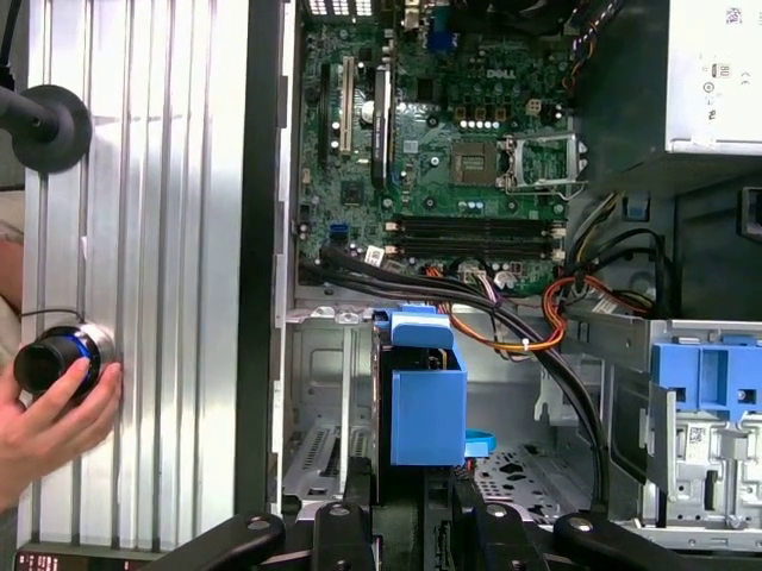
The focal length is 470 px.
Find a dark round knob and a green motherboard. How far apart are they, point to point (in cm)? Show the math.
Dark round knob: at (41, 363), depth ~ 40.6 cm
Green motherboard: at (450, 205), depth ~ 43.2 cm
Difference across the image ~ 38.7 cm
Depth difference = 43.2 - 40.6 = 2.6 cm
Straight-line distance = sqrt(difference across the image**2 + depth difference**2) = sqrt(38.7**2 + 2.6**2) = 38.8 cm
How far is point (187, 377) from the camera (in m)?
0.454
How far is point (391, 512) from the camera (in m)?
0.135
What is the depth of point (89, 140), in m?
0.450
